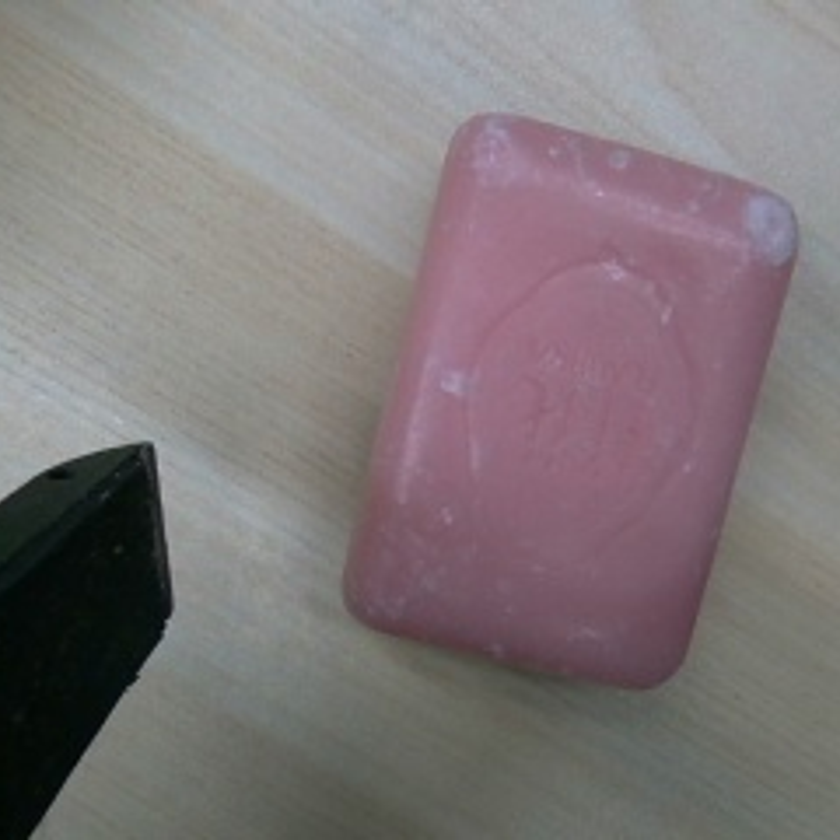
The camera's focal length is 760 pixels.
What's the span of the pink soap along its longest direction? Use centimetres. I'd put the pink soap at 7.4 centimeters.
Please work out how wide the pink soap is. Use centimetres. About 5.0 centimeters across.
